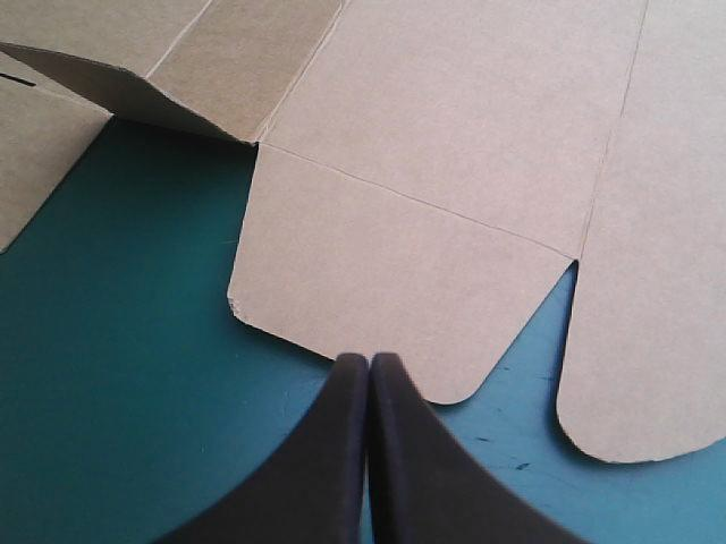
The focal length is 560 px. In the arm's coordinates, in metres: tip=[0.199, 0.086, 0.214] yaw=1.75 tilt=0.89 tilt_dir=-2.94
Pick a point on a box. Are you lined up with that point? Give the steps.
Box: pixel (454, 136)
Where the gripper would land, going straight down: (369, 480)
Offset right in the image: about 0.047 m
Offset up in the image: about 0.186 m
Image right, in the arm's axes = (cos(yaw), sin(yaw)) = (cos(1.75), sin(1.75)) = (-0.178, 0.984)
Image up, in the arm's axes = (-sin(yaw), cos(yaw)) = (-0.984, -0.178)
Move = offset right * image right + offset up * image up = 0.047 * (-0.178, 0.984) + 0.186 * (-0.984, -0.178) = (-0.191, 0.013) m
New position = tip + move = (0.199, 0.086) + (-0.191, 0.013) = (0.008, 0.099) m
Length of the move = sqrt((-0.191)^2 + 0.013^2) = 0.191 m
Lined up (within 0.02 m)? 0.191 >= 0.02, so no
